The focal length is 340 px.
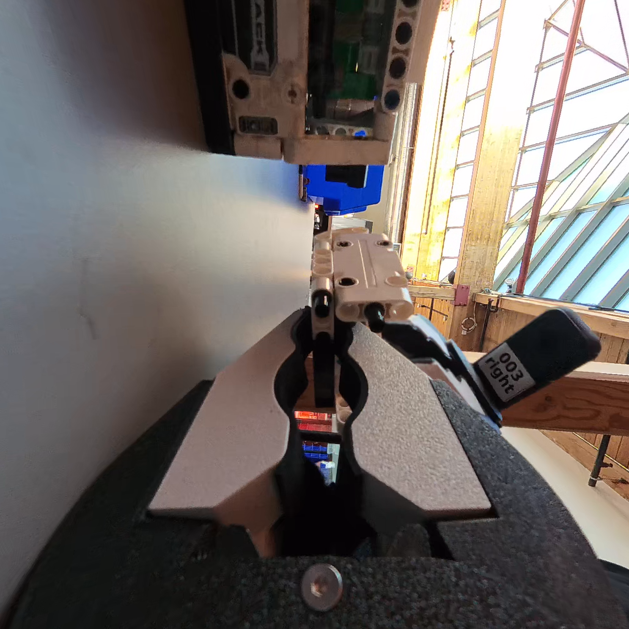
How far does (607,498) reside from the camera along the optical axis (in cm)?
239.2

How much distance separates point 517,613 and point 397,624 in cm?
1.7

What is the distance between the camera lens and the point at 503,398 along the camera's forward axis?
264 millimetres

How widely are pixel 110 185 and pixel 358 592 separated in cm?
8.5

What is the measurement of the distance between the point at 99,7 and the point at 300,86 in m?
0.059

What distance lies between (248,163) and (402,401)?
14.5 cm

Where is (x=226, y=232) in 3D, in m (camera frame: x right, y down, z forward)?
(-0.037, -0.033, 0.150)

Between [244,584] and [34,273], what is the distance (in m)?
0.057

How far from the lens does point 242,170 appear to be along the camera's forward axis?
0.170 m

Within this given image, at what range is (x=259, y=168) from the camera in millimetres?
206

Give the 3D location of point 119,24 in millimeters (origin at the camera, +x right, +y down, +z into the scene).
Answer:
(-38, -56, 75)

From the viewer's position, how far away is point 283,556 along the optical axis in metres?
0.142

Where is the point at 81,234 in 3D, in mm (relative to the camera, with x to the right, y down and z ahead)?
(-42, -14, 65)

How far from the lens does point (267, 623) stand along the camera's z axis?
4.2 cm

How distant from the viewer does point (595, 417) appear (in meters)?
0.897

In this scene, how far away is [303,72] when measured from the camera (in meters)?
0.112

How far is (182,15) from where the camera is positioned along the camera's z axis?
0.334 ft
